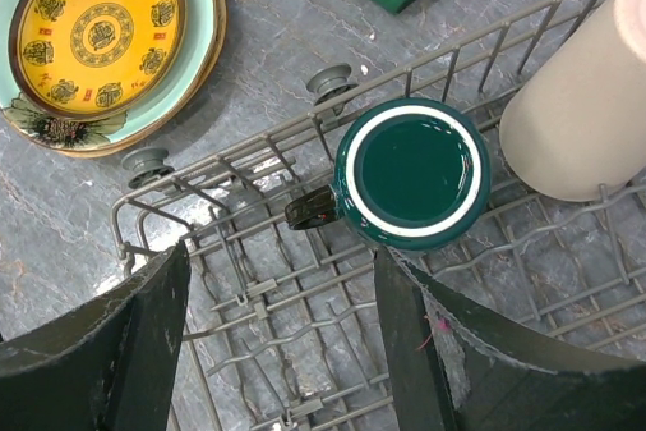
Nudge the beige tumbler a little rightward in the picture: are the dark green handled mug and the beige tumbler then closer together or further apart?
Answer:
Further apart.
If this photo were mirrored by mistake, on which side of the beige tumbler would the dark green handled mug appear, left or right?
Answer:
Right.
